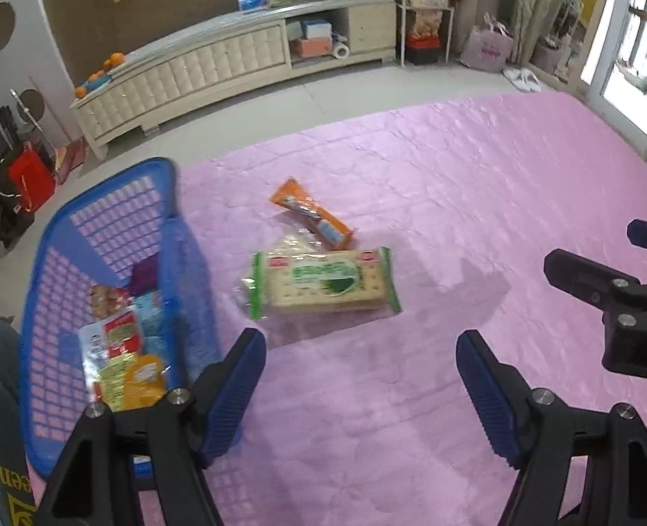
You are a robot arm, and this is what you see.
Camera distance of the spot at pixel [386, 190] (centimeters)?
37.8 cm
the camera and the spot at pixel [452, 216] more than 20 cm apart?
yes
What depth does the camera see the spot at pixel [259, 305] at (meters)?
0.288 m
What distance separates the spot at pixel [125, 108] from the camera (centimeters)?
117.8 cm
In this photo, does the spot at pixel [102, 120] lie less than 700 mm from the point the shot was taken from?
no
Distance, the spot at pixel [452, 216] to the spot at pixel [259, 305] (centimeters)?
23.7 cm
